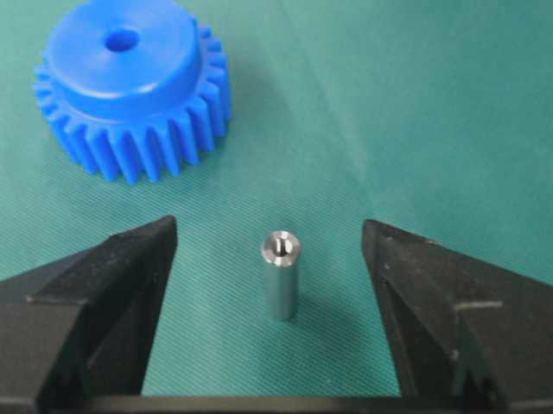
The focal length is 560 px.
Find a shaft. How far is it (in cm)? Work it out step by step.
Location: (282, 273)
Opposite edges: (265, 276), (298, 276)
Span in the image = 298 − 265 = 33 px
Real span ≈ 1.0 cm
Distance from the camera = focal length × real span ÷ span in the image = 560 × 1.0 ÷ 33 = 17.0 cm
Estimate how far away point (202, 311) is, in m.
0.208
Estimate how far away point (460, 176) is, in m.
0.236
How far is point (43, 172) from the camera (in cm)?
24.1
